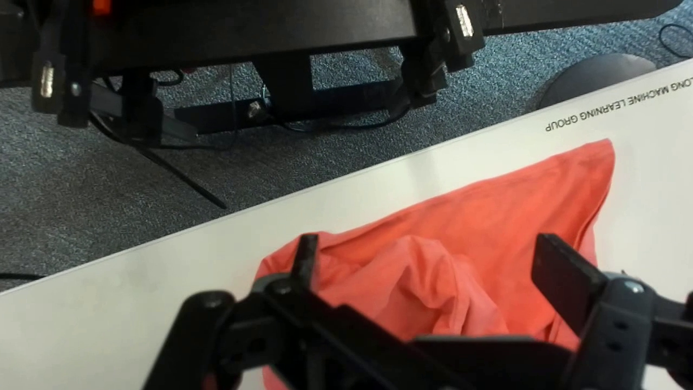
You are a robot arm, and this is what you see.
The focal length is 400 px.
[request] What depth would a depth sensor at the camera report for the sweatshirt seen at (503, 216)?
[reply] 33.4 cm
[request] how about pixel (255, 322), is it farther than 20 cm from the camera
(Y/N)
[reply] N
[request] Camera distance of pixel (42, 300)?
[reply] 33.3 cm
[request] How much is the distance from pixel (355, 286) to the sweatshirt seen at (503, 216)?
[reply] 14.5 cm
